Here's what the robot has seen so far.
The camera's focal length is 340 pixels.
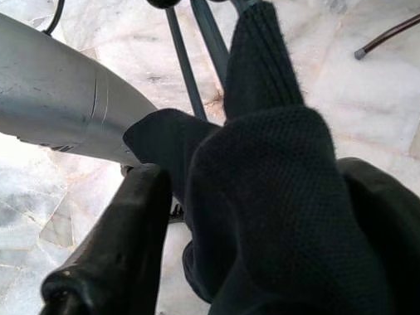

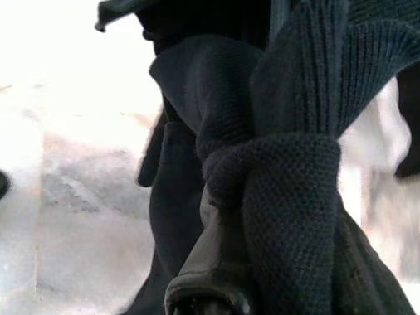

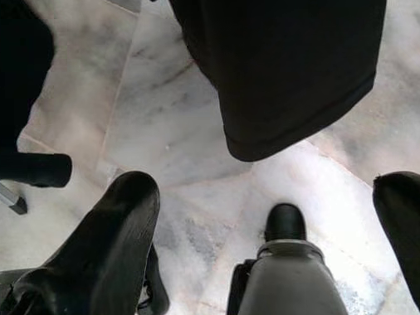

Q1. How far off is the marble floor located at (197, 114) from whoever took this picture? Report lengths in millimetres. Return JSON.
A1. {"result_mm": 660}

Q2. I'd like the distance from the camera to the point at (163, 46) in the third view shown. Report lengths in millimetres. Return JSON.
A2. {"result_mm": 684}

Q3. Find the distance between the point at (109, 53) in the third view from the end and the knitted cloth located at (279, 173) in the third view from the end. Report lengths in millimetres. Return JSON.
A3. {"result_mm": 1113}

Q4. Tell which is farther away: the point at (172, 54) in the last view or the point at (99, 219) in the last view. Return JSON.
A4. {"result": "point at (172, 54) in the last view"}

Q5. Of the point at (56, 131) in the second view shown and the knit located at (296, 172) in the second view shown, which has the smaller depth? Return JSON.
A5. {"result": "knit located at (296, 172) in the second view shown"}

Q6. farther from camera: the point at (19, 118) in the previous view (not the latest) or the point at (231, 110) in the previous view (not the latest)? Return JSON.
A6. {"result": "point at (19, 118) in the previous view (not the latest)"}

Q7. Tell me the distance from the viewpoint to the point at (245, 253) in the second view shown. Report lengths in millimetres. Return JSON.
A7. {"result_mm": 59}

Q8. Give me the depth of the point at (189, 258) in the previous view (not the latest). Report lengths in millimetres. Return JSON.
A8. {"result_mm": 65}

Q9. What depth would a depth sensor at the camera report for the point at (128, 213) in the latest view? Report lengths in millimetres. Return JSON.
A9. {"result_mm": 75}

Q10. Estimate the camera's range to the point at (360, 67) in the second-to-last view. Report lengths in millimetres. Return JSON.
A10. {"result_mm": 62}

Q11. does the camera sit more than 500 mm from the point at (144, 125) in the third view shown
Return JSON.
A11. {"result": true}

